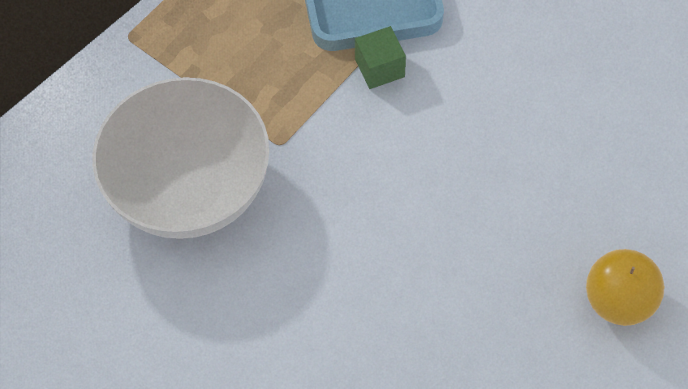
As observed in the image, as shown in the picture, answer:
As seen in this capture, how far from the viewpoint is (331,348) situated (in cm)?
119.0

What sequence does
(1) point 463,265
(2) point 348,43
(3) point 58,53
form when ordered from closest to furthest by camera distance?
(1) point 463,265, (2) point 348,43, (3) point 58,53

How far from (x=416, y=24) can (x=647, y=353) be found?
0.395 m

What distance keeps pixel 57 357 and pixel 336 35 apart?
41.5cm

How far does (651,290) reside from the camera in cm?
115.1

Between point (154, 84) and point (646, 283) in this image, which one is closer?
point (646, 283)

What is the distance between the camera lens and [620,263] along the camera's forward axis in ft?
3.798

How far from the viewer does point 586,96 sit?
1.308 meters

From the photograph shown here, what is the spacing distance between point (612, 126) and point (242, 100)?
0.361m

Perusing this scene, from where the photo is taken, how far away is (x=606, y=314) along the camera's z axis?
1163mm

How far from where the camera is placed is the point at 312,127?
129.6 cm

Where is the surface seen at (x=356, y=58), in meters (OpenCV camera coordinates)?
(0.012, -0.135, 1.321)

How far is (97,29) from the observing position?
2011 millimetres

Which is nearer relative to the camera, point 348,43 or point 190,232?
point 190,232

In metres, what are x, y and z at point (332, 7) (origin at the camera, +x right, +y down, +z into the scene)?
(-0.012, -0.191, 1.355)

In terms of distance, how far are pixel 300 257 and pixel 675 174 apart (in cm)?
36.6

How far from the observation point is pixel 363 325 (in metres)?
1.200
